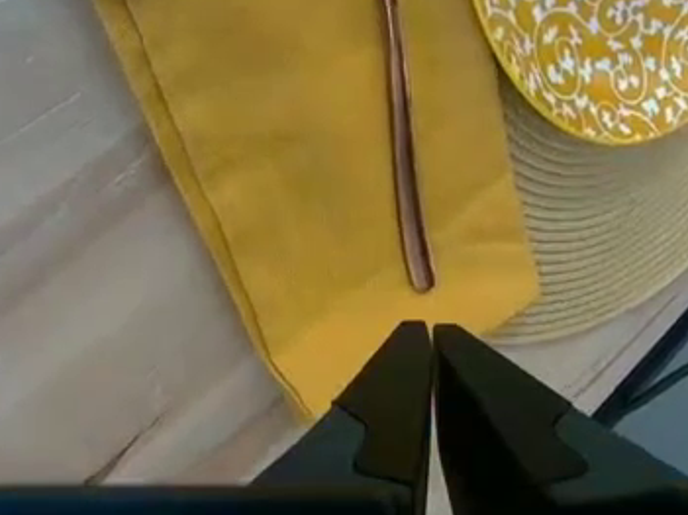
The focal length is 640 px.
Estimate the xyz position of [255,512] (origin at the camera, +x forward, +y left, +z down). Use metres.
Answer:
(0.035, 0.005, 0.014)

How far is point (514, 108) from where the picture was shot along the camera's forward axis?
256 millimetres

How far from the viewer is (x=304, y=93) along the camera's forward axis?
202 millimetres

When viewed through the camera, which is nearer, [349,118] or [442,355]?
[442,355]

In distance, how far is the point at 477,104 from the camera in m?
0.238

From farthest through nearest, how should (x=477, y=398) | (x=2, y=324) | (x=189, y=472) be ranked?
(x=189, y=472) → (x=2, y=324) → (x=477, y=398)

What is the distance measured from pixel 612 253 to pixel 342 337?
16.5 centimetres

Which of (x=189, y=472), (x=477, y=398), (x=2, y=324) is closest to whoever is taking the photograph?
(x=477, y=398)

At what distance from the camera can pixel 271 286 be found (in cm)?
22.1

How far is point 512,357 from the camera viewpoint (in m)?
0.313

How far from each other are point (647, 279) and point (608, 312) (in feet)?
0.104

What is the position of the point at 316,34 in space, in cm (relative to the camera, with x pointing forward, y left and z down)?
(19.7, 0.8, -7.0)

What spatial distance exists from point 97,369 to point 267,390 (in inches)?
2.49

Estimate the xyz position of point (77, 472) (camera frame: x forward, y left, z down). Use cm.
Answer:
(21.8, 8.9, 7.2)

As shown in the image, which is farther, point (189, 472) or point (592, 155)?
point (592, 155)

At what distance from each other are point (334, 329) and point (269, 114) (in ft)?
0.280

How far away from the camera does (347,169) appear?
221 mm

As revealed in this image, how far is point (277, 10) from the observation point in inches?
7.38

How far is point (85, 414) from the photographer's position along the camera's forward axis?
21.2 centimetres

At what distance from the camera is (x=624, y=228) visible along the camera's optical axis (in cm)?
32.2

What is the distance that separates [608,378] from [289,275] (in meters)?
0.231

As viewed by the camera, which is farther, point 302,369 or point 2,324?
point 302,369

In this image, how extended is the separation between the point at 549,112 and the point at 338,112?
8.9 cm
